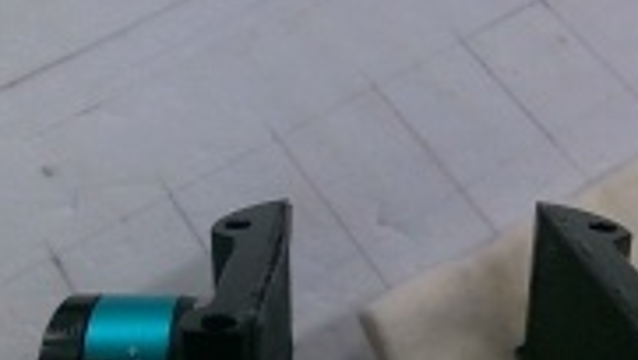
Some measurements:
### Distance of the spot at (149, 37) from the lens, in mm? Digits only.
136

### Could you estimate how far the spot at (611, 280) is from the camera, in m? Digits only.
0.08

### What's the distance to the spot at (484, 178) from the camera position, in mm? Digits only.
125

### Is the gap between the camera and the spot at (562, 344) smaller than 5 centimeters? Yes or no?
No.

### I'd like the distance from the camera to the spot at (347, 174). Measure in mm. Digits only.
124

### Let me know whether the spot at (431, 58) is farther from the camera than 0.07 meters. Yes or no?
Yes.

